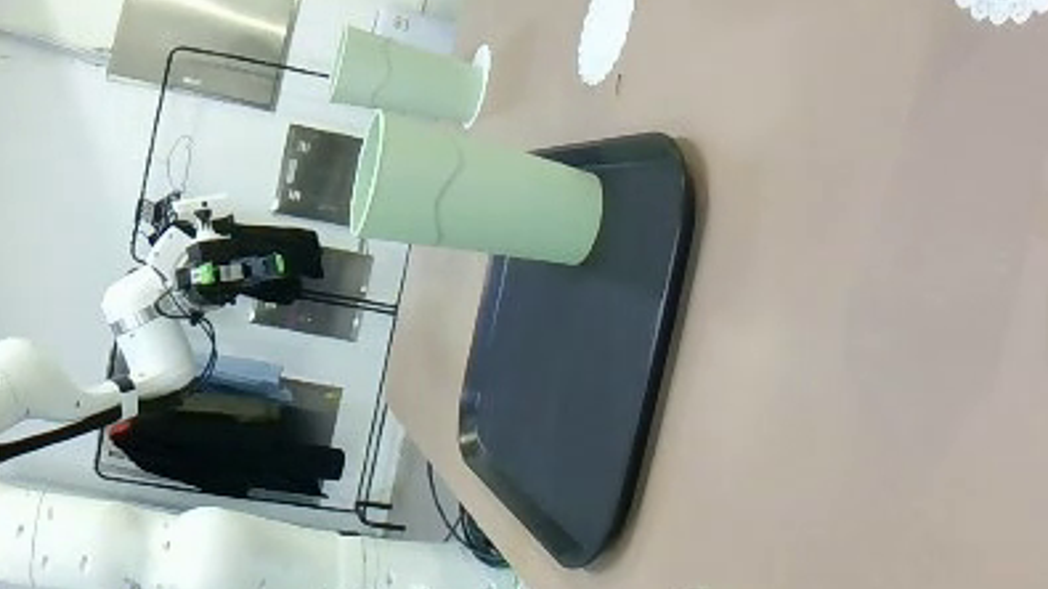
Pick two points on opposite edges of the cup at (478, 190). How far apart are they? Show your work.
Actual span ≈ 7.1 cm
Edge pixels: (471, 248), (485, 141)
Span in the image = √((485 − 471)² + (248 − 141)²) = 108 px
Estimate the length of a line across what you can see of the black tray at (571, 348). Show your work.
Actual span ≈ 26.4 cm
Edge pixels: (527, 525), (623, 139)
Span in the image = √((623 − 527)² + (525 − 139)²) = 398 px
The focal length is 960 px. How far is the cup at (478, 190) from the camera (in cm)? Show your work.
Depth = focal length × actual span / span in the image = 960 × 7.1 / 108 = 63.1 cm
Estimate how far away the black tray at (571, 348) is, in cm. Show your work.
Depth = focal length × actual span / span in the image = 960 × 26.4 / 398 = 63.7 cm
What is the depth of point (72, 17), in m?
4.11
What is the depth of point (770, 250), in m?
0.43
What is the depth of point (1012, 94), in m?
0.28
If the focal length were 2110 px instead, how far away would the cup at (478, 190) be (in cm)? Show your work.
Depth = focal length × actual span / span in the image = 2110 × 7.1 / 108 = 138.7 cm
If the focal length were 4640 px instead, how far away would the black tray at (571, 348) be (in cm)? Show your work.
Depth = focal length × actual span / span in the image = 4640 × 26.4 / 398 = 307.8 cm
